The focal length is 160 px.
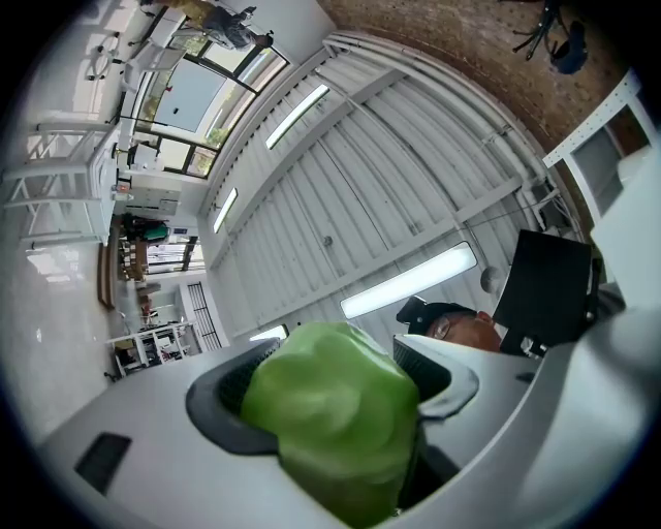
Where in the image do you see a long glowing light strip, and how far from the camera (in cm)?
[408, 281], 118.4 cm

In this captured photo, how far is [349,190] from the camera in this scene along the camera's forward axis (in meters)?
1.739

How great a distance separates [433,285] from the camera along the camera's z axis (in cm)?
108.8

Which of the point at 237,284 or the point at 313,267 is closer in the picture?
the point at 313,267

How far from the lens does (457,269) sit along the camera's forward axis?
97.6 cm

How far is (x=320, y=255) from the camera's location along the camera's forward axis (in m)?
2.020

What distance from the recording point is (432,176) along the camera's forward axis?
4.192ft

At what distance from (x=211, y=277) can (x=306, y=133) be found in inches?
164.28

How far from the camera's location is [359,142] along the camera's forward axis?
5.257 feet

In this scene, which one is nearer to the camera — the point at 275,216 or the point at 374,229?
the point at 374,229

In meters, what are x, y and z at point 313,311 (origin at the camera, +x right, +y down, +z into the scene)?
(-0.273, 0.658, 2.158)

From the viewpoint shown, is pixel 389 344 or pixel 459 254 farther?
pixel 389 344

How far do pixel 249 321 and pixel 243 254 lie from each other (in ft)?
4.860

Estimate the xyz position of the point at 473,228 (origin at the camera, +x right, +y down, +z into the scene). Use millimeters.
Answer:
(1317, -339, 1159)

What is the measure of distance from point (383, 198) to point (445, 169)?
2.329ft

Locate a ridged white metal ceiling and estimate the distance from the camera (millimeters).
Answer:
(413, 176), 1378 millimeters

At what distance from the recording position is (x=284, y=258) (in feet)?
7.753

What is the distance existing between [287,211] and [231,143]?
2636 mm

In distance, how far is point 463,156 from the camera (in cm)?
109.7

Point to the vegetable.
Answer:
(342, 433)
